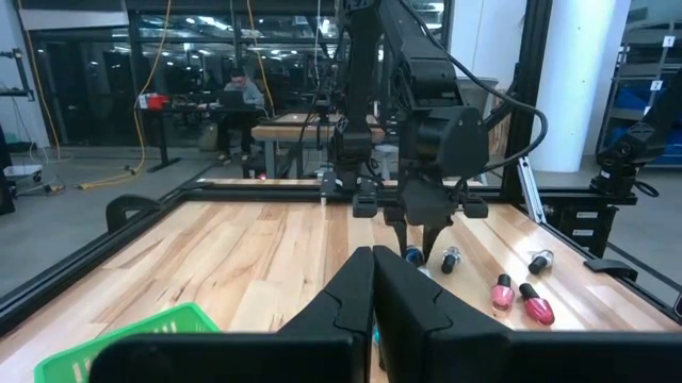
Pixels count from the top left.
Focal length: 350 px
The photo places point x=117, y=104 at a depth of 4.10 meters.
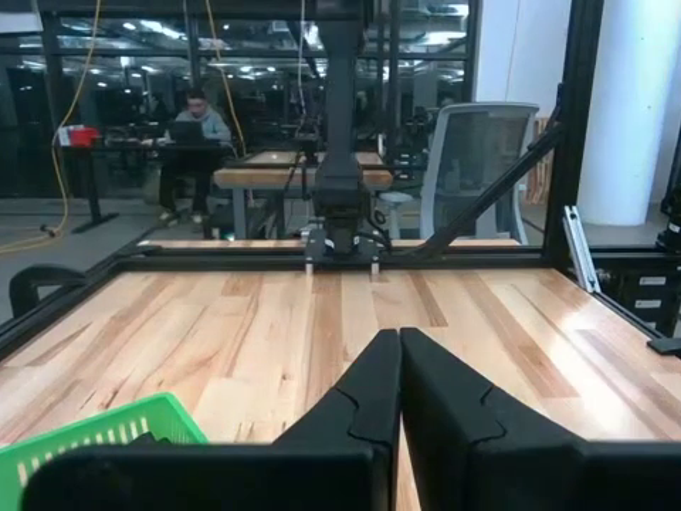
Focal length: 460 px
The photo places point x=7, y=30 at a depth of 3.90 meters.
